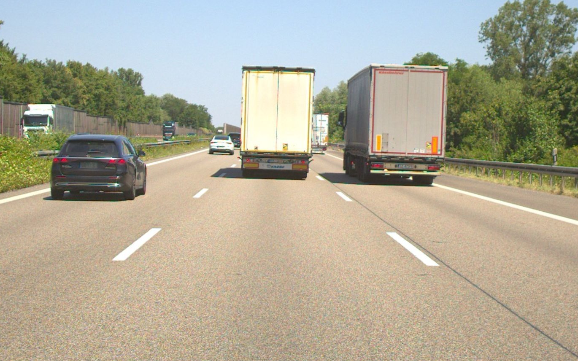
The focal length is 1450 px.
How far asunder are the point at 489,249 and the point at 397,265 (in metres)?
3.15

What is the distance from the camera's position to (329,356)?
1012cm

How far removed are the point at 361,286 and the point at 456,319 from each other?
105 inches

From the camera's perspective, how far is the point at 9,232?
865 inches

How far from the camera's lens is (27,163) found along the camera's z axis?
4057cm

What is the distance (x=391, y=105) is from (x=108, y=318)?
35158 mm

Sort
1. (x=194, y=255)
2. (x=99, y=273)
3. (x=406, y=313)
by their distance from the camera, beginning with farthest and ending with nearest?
(x=194, y=255)
(x=99, y=273)
(x=406, y=313)

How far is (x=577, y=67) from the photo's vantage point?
7840 cm

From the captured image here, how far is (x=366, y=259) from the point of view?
18.1 meters

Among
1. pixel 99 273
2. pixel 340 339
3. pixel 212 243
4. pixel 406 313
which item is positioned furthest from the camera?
pixel 212 243

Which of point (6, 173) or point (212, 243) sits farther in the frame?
point (6, 173)

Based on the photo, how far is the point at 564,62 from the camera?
78.2 metres

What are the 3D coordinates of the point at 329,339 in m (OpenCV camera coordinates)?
(0.31, 1.19, 10.94)

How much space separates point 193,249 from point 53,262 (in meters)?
2.48

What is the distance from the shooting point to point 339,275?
52.4ft

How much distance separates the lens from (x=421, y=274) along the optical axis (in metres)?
16.3

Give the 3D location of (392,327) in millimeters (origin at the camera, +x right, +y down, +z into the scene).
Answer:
(840, 1177, 11712)

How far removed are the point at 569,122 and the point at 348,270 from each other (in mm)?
58652

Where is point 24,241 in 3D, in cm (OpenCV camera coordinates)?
(-371, 85, 2030)

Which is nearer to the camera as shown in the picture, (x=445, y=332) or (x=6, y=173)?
(x=445, y=332)

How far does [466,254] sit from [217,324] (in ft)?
26.0

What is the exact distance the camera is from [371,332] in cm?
1130

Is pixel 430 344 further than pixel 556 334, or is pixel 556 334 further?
pixel 556 334
